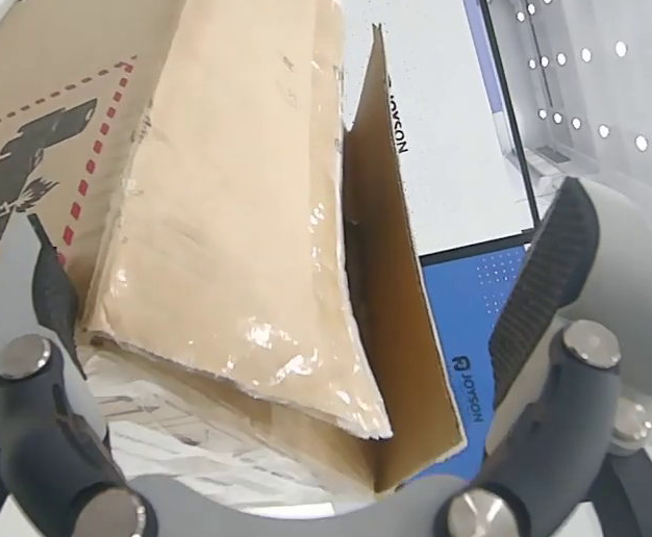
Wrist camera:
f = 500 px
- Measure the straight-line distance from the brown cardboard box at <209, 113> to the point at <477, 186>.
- 2355mm
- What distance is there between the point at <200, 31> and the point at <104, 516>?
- 178mm
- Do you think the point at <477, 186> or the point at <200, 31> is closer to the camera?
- the point at <200, 31>
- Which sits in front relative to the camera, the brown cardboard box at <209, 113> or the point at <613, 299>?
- the point at <613, 299>
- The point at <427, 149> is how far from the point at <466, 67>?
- 427mm
